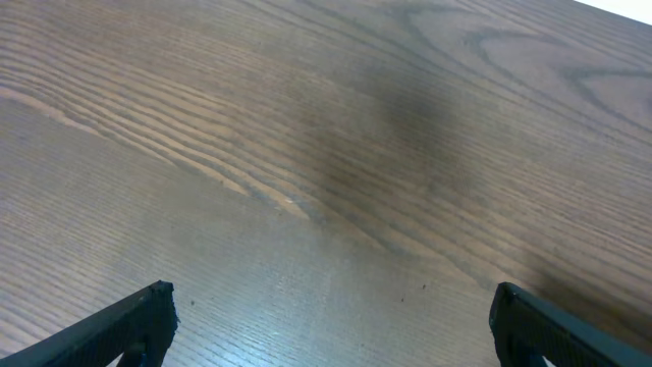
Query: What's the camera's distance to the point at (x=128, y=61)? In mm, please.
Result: Roughly 341 mm.
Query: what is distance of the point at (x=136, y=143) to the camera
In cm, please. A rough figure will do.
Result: Roughly 32 cm.
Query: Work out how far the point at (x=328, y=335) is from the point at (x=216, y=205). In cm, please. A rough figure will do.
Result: Roughly 15 cm.
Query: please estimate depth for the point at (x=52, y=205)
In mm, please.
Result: Roughly 299 mm.
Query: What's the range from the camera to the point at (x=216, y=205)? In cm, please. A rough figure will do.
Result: Roughly 30 cm.
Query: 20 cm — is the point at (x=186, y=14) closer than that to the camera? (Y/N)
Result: N.
